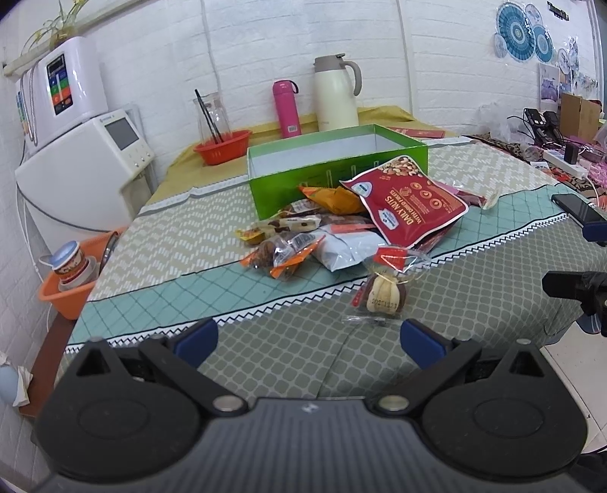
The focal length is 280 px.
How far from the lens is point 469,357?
0.076 meters

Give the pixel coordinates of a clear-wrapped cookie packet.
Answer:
(383,293)

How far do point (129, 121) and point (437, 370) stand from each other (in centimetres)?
101.2

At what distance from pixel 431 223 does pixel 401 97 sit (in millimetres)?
836

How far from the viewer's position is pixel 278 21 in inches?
26.86

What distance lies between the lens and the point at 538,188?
1.246ft

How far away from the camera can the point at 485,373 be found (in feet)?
0.252

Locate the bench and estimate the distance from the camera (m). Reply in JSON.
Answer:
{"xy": [474, 288], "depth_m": 0.242}

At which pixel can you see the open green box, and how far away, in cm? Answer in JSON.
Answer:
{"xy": [334, 167], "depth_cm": 38.8}

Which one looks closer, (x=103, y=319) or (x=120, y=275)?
(x=103, y=319)

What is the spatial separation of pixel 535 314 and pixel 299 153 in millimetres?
512

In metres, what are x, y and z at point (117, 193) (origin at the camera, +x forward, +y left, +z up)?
(0.650, 0.553, 0.166)

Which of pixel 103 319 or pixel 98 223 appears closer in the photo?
pixel 103 319

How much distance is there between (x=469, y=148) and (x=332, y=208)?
18.68 inches

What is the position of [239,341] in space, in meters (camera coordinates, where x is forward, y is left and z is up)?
(0.238, 0.065, -0.080)

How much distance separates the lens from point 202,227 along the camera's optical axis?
0.434 metres

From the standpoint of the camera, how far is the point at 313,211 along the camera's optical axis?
0.365m

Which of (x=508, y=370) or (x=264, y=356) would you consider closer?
(x=508, y=370)

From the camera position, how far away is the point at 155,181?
0.880 m

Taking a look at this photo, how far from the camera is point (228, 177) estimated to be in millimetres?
625
